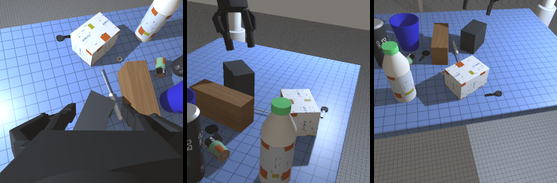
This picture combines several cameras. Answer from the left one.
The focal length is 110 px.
Distance from camera: which is greater, the key at column 62, row 37 or the block at column 95, row 112?
Answer: the key
Distance from camera: which is greater, the battery at column 160, row 67 or the box at column 94, row 38?
Answer: the battery
Give me the range from the camera to point column 172, row 36.
Answer: roughly 356 mm
What is the distance between the camera and the nut at column 120, row 58?
Answer: roughly 318 mm
How far is point column 27, row 69 from me, looking through this camera?
Answer: roughly 292 mm
How far away does the screwdriver at column 112, row 97 sit from the point where this was shot?
Answer: roughly 281 mm
Seen from the camera, which is farther off, point column 118, row 116 or point column 44, row 34?
Answer: point column 44, row 34
Estimate how far the screwdriver at column 112, row 97 lies from the battery at column 160, row 67 in the physical scene.
Answer: roughly 155 mm
